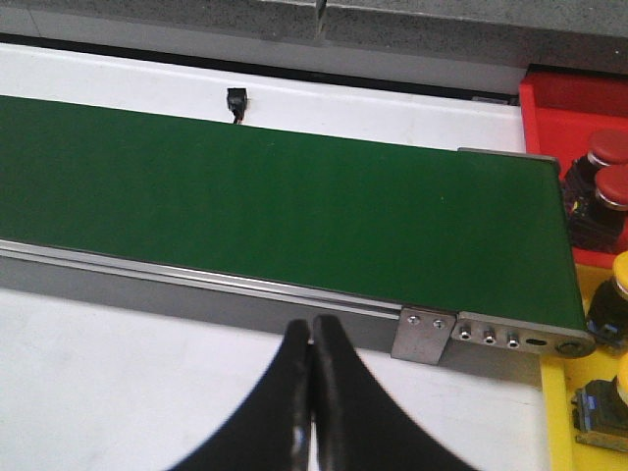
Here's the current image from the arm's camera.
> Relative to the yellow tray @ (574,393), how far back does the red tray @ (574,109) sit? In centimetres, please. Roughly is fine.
19
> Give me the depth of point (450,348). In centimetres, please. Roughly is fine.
35
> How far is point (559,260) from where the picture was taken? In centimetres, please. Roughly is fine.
32
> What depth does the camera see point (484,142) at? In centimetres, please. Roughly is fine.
50
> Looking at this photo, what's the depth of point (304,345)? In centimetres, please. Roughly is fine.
10
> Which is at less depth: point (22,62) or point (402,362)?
point (402,362)
